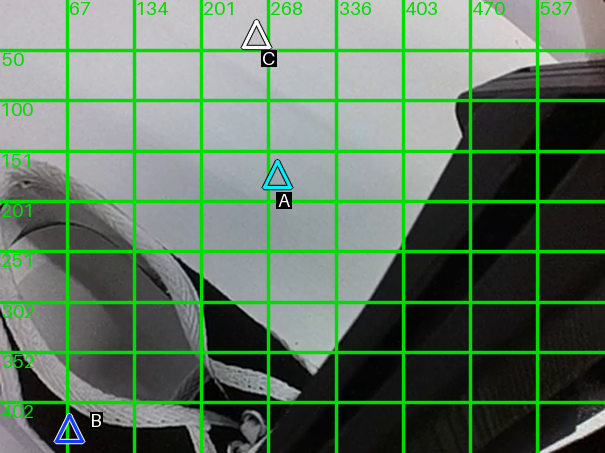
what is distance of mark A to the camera 258 mm
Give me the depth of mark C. 311 mm
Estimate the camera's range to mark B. 114 mm
